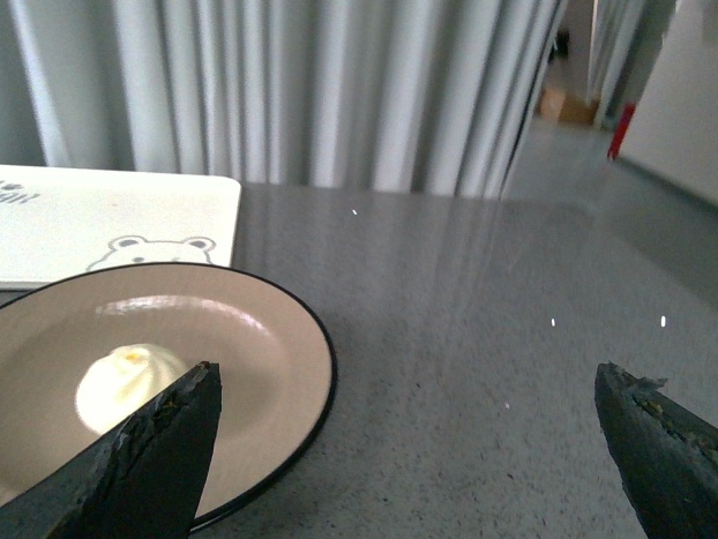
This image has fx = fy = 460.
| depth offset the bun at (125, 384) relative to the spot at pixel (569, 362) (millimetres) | -167 |
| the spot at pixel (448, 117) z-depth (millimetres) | 676 |
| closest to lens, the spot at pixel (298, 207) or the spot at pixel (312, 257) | spot at pixel (312, 257) |
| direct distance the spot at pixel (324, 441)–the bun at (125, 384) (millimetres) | 124 |
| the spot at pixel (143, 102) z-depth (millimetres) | 597 |
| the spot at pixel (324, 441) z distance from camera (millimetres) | 291 |
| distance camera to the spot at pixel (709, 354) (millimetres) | 450 |
